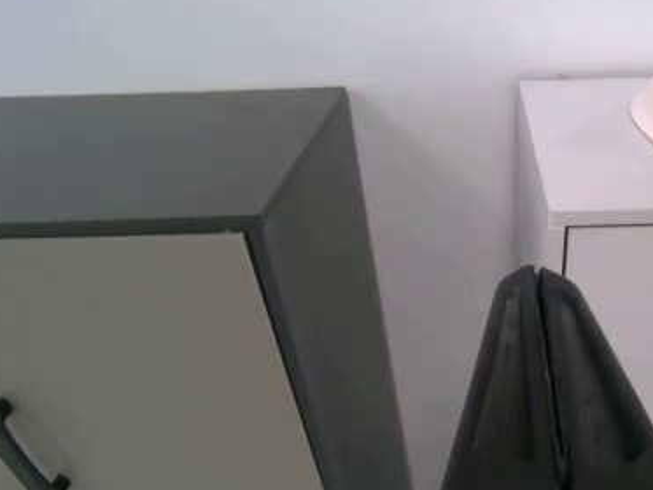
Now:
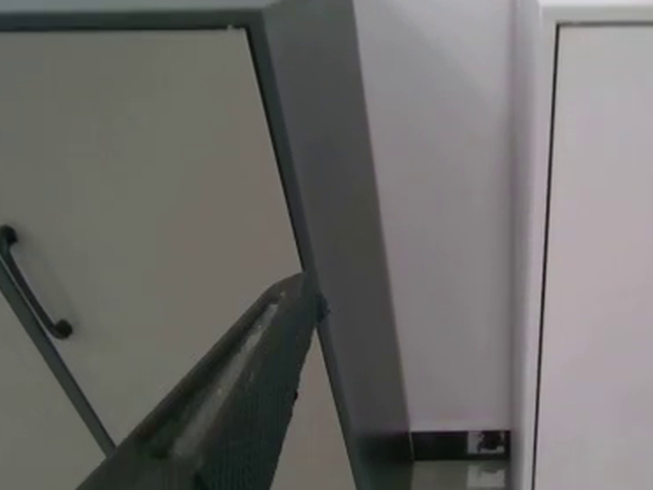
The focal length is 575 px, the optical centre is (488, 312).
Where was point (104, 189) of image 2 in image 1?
[100, 368]
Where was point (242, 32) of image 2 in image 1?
[240, 234]
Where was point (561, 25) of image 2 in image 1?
[570, 227]
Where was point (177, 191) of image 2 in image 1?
[175, 370]
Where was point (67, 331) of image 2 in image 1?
[65, 485]
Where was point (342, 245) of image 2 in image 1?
[344, 384]
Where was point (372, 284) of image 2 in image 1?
[374, 393]
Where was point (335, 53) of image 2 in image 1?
[336, 190]
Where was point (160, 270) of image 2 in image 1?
[158, 433]
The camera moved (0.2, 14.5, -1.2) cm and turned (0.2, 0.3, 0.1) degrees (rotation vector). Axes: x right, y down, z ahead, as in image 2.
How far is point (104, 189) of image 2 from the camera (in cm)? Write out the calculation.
Same point in image 1: (100, 368)
Lens distortion: small
Without the rotation = (100, 368) rotated by (-0.2, -0.3, -0.1) degrees = (96, 371)
Disparity in y = 371 − 189 = 182 px
Pixels from centre = 371 − 312 = 59 px
Depth = (focal length × move down − pixels from centre × move ahead) / disparity = (575 × 14.5 − 59 × (-1.2)) / 182 = (8337.5 − (-70.8)) / 182 = 8408.3 / 182 = 46.2 cm
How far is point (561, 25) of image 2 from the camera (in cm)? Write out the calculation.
Same point in image 1: (570, 227)
Lens distortion: small
Without the rotation = (570, 227) rotated by (-0.2, -0.3, -0.1) degrees = (567, 229)
Disparity in y = 229 − 25 = 204 px
Pixels from centre = 229 − 312 = -83 px
Depth = (focal length × move down − pixels from centre × move ahead) / disparity = (575 × 14.5 − (-83) × (-1.2)) / 204 = (8337.5 − 99.6) / 204 = 8237.9 / 204 = 40.4 cm
